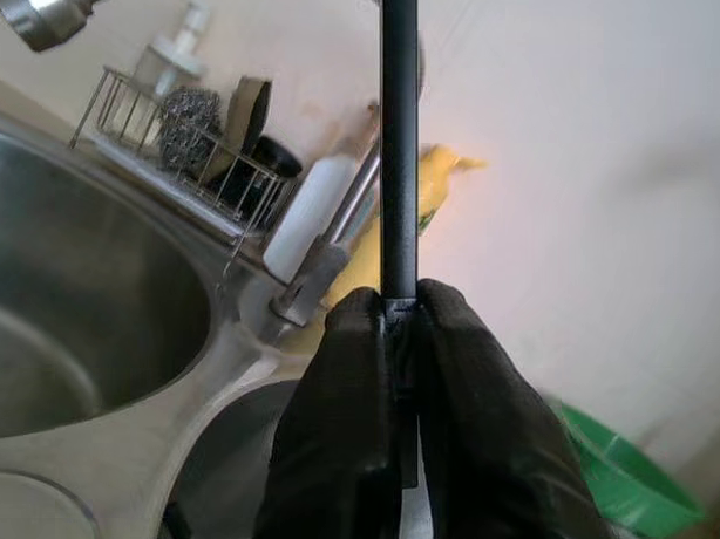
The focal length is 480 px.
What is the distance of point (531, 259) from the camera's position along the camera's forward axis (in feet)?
1.574

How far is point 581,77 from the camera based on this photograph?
456mm

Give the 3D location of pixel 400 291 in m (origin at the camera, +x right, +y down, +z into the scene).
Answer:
(0.008, 0.004, 0.096)

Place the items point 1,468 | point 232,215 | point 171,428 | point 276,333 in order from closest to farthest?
point 1,468 → point 171,428 → point 276,333 → point 232,215

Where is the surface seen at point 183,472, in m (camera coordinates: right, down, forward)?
(-0.074, 0.085, 0.198)

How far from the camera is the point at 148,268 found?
41.2cm

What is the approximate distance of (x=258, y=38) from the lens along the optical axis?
1.592ft

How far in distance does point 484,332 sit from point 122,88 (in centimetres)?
54.2

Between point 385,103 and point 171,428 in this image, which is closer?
point 385,103

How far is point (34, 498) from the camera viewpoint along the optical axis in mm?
145

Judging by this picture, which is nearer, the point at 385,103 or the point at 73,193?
the point at 385,103

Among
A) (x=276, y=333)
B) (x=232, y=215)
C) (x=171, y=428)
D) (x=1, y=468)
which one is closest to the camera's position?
(x=1, y=468)

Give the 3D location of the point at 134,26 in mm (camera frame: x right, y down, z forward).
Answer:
(-239, -257, 498)

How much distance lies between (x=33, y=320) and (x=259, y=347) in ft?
0.789

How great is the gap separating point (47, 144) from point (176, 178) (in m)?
0.116

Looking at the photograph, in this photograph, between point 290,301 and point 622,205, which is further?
point 622,205

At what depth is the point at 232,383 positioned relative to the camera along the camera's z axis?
0.271m

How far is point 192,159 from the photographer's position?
449 millimetres

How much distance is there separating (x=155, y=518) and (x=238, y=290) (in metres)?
0.245

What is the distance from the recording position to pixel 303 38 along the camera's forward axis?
481mm

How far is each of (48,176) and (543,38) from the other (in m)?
0.476

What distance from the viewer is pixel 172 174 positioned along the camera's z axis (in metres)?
0.456

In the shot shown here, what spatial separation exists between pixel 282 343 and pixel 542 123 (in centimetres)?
32.6
